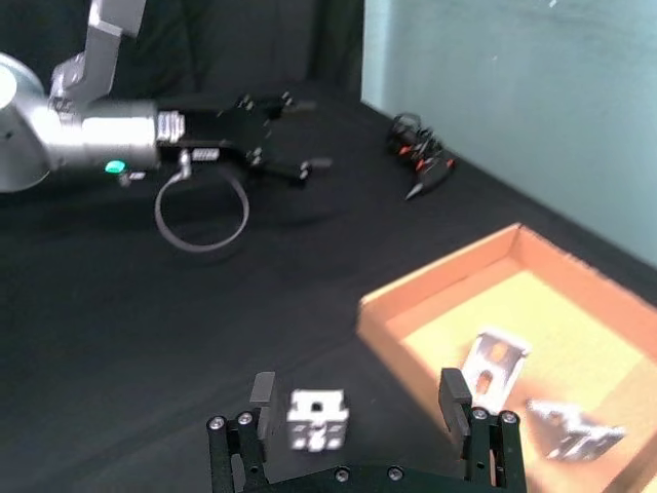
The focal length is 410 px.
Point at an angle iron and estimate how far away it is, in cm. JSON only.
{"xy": [317, 420], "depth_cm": 24.1}
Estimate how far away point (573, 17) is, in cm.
66.7
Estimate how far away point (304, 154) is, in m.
0.582
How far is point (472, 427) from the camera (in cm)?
13.1
